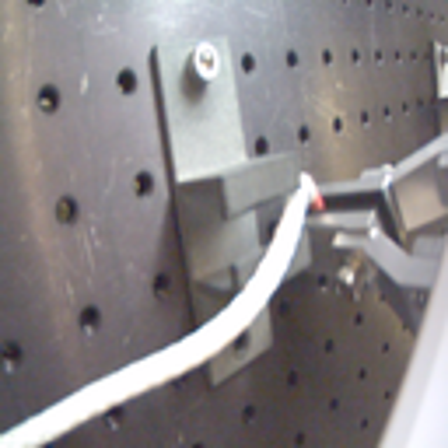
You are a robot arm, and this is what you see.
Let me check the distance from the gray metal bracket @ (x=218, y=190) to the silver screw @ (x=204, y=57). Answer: 1.5 inches.
